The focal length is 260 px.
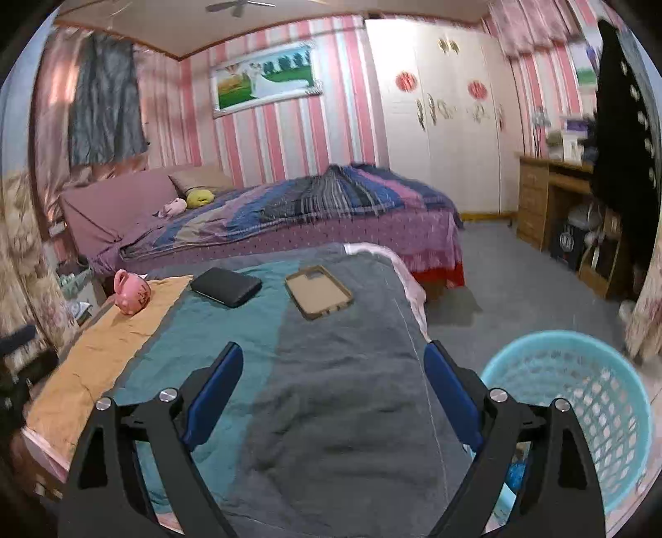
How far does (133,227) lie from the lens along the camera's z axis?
49.96 inches

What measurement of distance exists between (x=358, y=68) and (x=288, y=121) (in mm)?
1028

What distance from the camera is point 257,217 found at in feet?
3.460

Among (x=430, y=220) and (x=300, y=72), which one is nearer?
(x=430, y=220)

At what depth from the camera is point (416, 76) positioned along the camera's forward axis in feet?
5.690

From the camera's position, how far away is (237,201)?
5.012 ft

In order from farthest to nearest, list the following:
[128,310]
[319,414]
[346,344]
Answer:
[128,310] → [346,344] → [319,414]

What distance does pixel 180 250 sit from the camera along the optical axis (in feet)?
3.362

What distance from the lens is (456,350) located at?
861 millimetres

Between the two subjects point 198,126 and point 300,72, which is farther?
point 198,126

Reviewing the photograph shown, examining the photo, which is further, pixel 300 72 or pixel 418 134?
pixel 300 72

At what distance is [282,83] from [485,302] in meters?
2.890

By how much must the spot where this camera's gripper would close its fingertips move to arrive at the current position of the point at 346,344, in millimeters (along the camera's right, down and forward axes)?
(16, 47, 156)

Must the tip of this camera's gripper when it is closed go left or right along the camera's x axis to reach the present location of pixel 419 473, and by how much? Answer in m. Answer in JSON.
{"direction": "right", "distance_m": 0.064}

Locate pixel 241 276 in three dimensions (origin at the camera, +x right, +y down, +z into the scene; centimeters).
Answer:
(-17.3, 0.9, 46.5)

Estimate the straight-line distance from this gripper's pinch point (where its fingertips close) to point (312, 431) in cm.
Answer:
11.9

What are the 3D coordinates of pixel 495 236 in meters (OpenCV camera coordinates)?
(1.407, -0.300, 1.855)

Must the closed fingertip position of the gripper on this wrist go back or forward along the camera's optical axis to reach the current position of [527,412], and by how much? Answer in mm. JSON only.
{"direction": "back", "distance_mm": 76}

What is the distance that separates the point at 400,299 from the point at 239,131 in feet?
9.841

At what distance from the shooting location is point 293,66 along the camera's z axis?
85.59 inches

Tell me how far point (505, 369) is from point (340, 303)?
0.235 metres

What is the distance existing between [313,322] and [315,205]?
787mm

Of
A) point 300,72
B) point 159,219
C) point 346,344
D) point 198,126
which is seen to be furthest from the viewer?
point 198,126

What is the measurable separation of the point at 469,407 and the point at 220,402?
0.301 feet

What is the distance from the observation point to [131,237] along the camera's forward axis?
3.787 feet

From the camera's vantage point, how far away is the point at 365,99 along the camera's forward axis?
2.353 m

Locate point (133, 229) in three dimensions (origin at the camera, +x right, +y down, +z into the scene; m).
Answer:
(-1.258, -0.268, 1.238)
